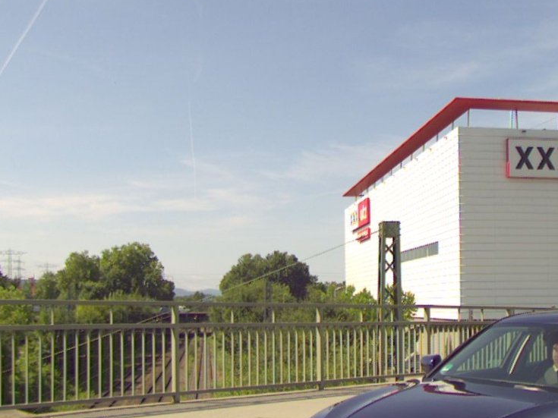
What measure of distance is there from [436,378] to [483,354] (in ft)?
2.04

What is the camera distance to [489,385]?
15.5 feet

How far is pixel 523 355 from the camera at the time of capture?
5.91 metres

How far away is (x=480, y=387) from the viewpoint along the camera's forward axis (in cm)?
433

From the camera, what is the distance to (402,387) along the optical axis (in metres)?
4.77

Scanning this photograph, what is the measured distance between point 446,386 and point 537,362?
5.66ft

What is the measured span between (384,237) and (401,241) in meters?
0.36

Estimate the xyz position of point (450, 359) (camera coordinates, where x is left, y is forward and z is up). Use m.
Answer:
(-1.26, 5.49, -1.07)

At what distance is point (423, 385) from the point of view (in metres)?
4.51

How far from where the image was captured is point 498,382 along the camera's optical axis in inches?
184

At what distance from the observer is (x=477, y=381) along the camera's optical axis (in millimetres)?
4549

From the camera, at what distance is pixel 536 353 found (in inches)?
234

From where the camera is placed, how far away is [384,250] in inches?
596

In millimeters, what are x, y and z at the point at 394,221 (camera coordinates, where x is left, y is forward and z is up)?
(-2304, 15204, -255)

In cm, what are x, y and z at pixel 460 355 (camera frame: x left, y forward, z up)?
(-132, 544, -102)

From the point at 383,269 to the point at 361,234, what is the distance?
2.65ft
